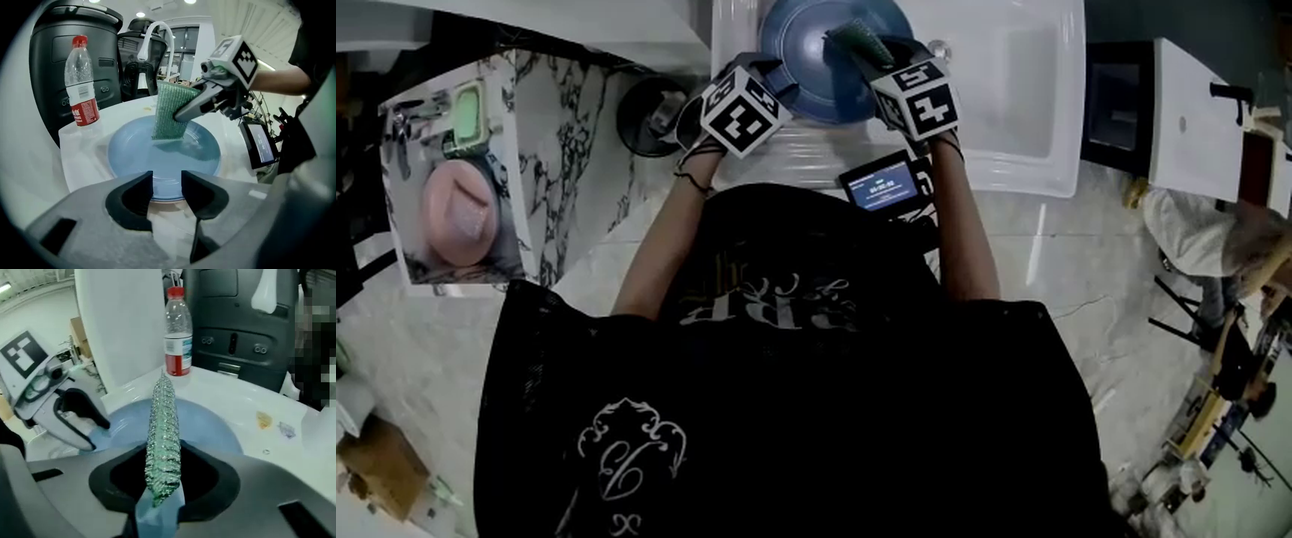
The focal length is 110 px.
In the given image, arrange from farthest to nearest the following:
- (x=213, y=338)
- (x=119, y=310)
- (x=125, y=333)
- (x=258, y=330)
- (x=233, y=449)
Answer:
(x=213, y=338), (x=258, y=330), (x=125, y=333), (x=119, y=310), (x=233, y=449)

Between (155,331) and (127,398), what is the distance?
250 mm

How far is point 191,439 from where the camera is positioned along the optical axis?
0.195 metres

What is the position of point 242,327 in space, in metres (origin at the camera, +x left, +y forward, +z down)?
(-0.297, 0.316, -0.286)

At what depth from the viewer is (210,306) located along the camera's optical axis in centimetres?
32.8

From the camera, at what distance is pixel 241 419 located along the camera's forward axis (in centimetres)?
19.8

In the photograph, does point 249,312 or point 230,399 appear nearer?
point 230,399

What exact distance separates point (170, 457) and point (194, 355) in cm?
54.0

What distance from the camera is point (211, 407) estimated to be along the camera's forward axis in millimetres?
227

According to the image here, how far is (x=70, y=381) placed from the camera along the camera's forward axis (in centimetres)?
14.3

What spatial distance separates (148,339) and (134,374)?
130mm

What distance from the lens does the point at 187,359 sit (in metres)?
0.235

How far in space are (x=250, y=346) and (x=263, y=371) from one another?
12.7 centimetres

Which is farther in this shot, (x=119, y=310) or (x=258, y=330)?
(x=258, y=330)

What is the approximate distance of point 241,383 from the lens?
0.243 metres

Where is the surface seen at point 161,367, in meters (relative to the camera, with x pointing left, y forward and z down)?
(0.021, 0.353, -0.122)

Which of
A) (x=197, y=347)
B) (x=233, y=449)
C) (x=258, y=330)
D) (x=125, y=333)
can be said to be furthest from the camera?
(x=197, y=347)

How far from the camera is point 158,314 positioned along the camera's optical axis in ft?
0.966

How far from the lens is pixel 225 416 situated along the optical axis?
209 millimetres

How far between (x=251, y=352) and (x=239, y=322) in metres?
0.134

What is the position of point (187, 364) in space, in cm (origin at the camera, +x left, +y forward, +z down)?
(-4.8, 24.4, -9.3)

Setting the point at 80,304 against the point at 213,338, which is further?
the point at 213,338

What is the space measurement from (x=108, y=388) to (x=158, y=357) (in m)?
0.259
